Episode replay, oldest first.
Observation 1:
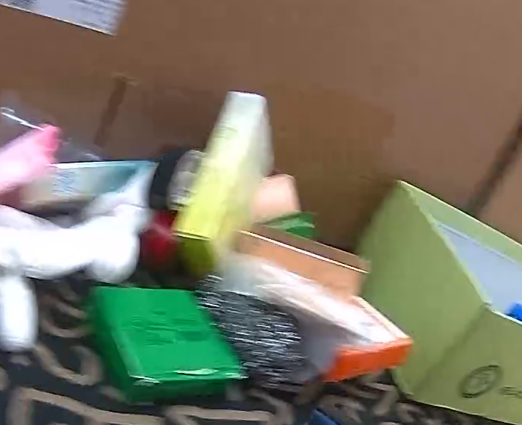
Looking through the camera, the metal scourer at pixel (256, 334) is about 28.9 centimetres away.
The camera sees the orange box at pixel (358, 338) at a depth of 30.3 centimetres.
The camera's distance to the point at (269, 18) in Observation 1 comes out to 37.1 centimetres.
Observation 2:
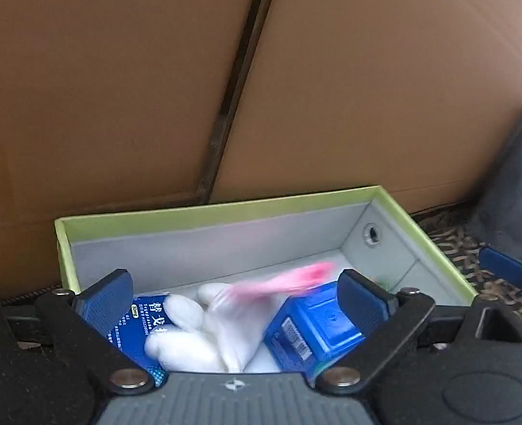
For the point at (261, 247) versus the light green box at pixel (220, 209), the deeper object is the point at (261, 247).
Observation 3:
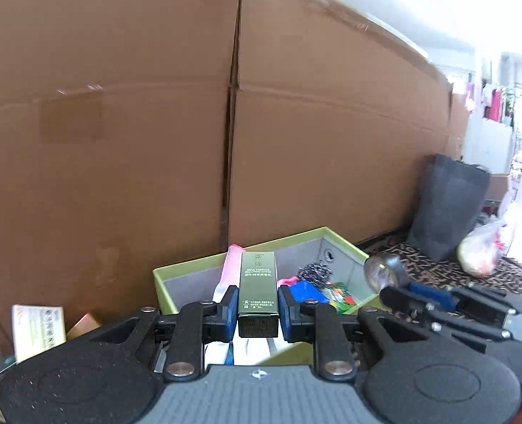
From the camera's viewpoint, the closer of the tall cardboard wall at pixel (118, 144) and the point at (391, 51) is the tall cardboard wall at pixel (118, 144).
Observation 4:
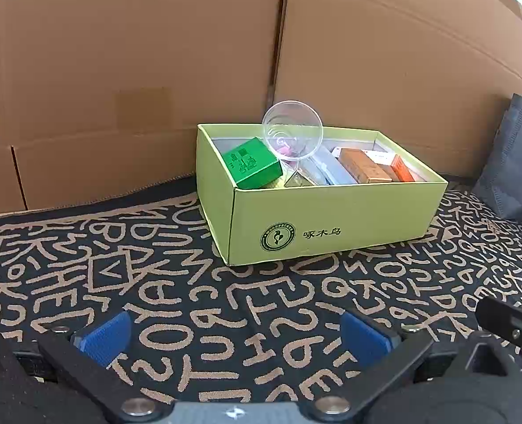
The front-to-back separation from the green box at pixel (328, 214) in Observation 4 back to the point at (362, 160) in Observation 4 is 7.0 centimetres.
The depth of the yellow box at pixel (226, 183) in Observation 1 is 34.2 centimetres.
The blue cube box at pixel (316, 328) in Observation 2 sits 19.3 centimetres from the camera.
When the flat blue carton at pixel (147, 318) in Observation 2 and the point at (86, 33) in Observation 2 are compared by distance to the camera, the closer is the point at (86, 33) in Observation 2.
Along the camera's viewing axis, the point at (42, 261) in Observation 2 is 20.3 centimetres out.
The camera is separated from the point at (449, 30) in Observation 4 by 42.7 centimetres.
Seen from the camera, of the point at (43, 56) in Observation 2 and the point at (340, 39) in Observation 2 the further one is the point at (340, 39) in Observation 2.
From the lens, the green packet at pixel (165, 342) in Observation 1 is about 26.1 centimetres away.
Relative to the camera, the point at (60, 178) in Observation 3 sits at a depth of 20.5 centimetres.
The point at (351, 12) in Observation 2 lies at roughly 19.3 centimetres from the camera.
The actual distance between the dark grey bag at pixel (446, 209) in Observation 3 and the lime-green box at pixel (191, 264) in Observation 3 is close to 54.5 centimetres.
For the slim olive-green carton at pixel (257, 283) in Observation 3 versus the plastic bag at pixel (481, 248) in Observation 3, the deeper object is the plastic bag.
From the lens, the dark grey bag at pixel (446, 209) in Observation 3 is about 50.0 centimetres away.
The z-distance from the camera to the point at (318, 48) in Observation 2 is 20.1 centimetres.
